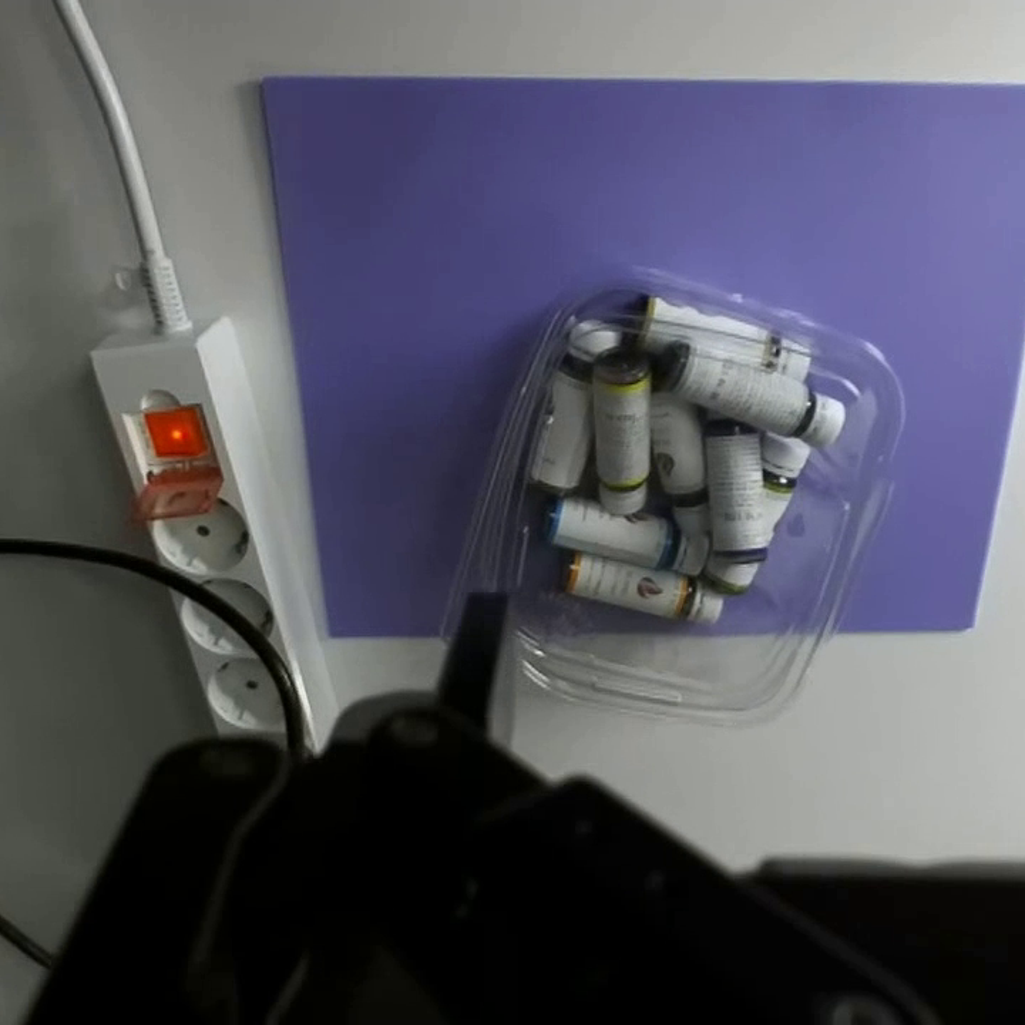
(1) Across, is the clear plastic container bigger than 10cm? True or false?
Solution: true
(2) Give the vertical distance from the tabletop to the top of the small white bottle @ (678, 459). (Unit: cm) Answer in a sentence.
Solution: The top of the small white bottle @ (678, 459) is 3.0cm above the tabletop.
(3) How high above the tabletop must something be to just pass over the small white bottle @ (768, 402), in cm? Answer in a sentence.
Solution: The top of the small white bottle @ (768, 402) is 4.9cm above the tabletop.
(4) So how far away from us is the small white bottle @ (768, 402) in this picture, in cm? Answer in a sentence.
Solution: The distance between the camera and the small white bottle @ (768, 402) comes out to 43.6cm.
